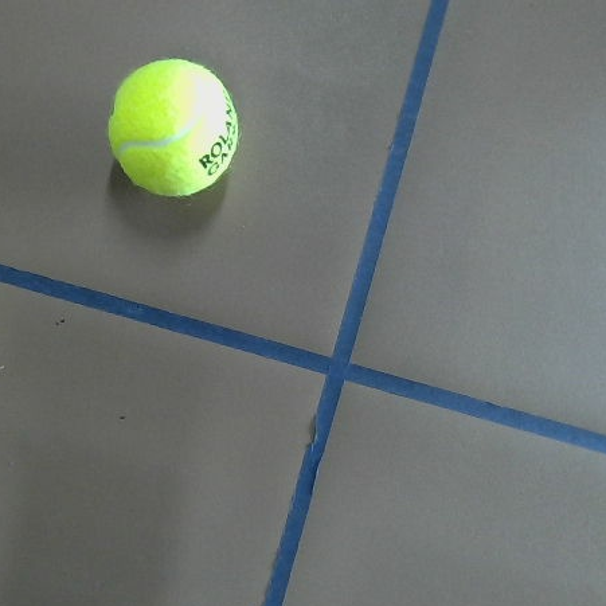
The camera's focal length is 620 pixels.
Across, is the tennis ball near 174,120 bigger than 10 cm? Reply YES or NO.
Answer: NO.
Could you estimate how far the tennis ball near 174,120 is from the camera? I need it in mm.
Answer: 297 mm.
